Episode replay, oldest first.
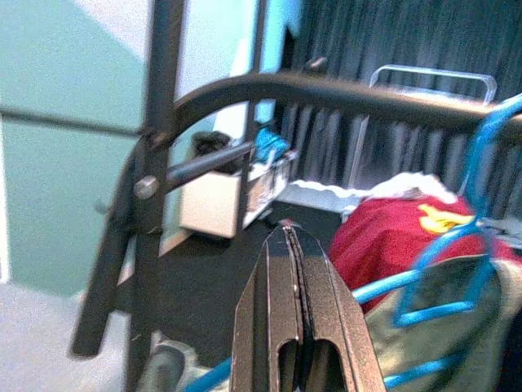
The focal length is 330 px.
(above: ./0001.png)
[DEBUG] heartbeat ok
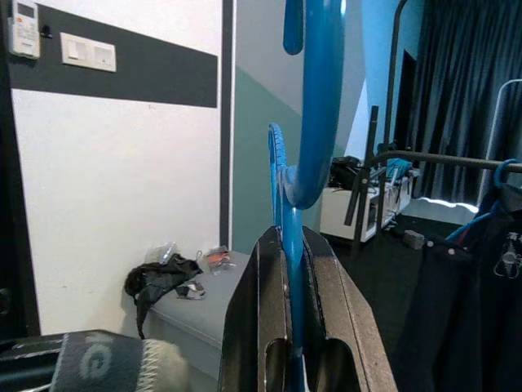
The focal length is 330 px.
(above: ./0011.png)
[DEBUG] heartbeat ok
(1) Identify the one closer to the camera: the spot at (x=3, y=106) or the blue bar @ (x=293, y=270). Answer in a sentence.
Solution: In this photo, of the spot at (x=3, y=106) and the blue bar @ (x=293, y=270), the one closer to the camera is the blue bar @ (x=293, y=270).
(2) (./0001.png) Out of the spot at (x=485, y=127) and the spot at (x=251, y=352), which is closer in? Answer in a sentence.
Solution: Of the two, the spot at (x=485, y=127) and the spot at (x=251, y=352), the one nearest the camera is the spot at (x=251, y=352).
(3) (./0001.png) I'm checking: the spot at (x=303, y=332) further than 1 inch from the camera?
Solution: yep
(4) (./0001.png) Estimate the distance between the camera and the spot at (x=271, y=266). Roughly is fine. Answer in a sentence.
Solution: From the lens, the spot at (x=271, y=266) is about 3 inches away.
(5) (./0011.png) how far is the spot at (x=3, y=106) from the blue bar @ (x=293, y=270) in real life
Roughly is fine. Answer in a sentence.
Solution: The vector from the blue bar @ (x=293, y=270) to the spot at (x=3, y=106) has a length of 41 inches.
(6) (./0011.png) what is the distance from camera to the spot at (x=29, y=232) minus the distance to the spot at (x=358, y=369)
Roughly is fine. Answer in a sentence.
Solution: The depth of the spot at (x=29, y=232) exceeds that of the spot at (x=358, y=369) by 34 inches.
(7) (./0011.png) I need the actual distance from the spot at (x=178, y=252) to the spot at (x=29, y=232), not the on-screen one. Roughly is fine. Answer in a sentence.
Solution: The estimated distance from the spot at (x=29, y=232) to the spot at (x=178, y=252) is 23 inches.
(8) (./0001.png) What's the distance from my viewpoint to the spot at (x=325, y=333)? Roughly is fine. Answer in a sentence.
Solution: Measured from the camera, the spot at (x=325, y=333) is 3 inches away.
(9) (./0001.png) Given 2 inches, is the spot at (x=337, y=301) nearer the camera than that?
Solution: nope
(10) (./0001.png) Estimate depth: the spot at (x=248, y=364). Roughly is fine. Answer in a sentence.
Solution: The range from the camera to the spot at (x=248, y=364) is 3 inches.
